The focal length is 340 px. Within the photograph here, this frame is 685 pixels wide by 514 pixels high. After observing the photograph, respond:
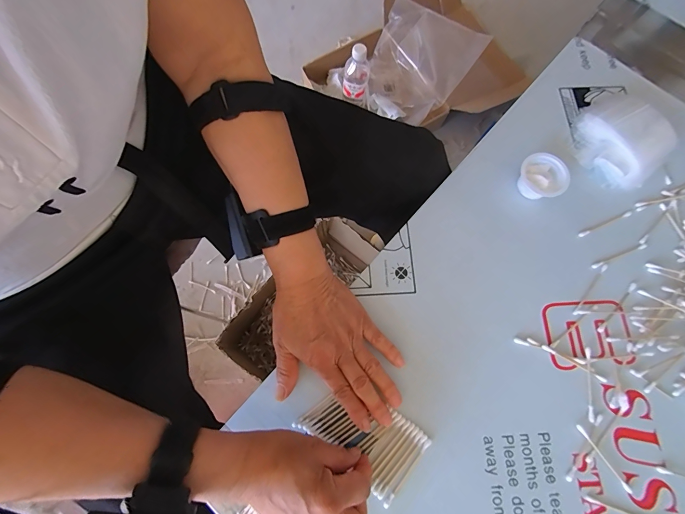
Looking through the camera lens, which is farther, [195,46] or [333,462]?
[333,462]

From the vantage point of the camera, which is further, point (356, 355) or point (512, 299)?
point (512, 299)

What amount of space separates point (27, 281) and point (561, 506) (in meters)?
0.507

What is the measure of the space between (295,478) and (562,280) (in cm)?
33.8

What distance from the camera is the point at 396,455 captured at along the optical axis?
1.076ft

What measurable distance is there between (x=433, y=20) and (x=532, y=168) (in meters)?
0.718

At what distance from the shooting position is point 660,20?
1.615ft

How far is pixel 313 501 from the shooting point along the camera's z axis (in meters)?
0.248

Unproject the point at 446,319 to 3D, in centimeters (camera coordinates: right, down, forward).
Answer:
(11.2, 6.8, 36.4)

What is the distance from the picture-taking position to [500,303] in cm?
37.1

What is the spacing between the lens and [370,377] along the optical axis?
33.0cm

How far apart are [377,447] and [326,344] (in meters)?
0.113

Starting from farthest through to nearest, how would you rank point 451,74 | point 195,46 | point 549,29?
point 549,29, point 451,74, point 195,46

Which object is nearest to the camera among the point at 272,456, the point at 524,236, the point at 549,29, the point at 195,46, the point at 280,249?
the point at 195,46

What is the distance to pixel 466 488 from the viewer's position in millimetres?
324

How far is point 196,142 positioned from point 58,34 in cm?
16.8

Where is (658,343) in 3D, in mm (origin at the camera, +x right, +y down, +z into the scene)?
(333, 91, 354)

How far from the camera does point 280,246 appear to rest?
310 mm

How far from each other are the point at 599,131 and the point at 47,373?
0.589 meters

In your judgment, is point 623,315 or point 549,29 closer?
point 623,315

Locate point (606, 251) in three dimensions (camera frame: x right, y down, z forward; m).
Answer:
(0.300, -0.006, 0.383)

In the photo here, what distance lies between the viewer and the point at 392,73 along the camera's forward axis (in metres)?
0.940

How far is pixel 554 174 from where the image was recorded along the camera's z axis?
38.5cm
